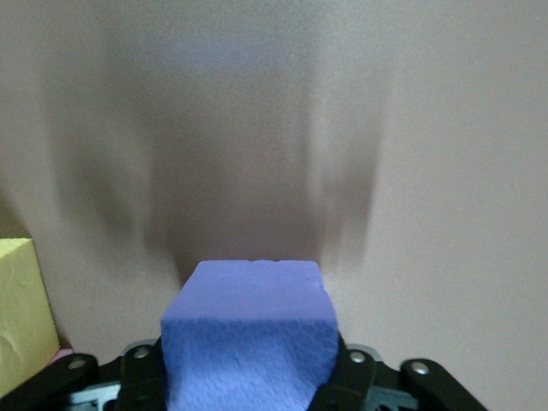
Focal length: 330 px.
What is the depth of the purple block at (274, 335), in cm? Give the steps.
Physical size ~ 5.9 cm
Endpoints: (162, 335), (337, 335)
Size in the image = 337 - 162 = 175 px
Depth = focal length * physical size / size in the image = 330 * 5.9 / 175 = 11.1 cm
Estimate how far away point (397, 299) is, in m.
0.17
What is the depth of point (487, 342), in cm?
18.6
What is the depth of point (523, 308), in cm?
18.0
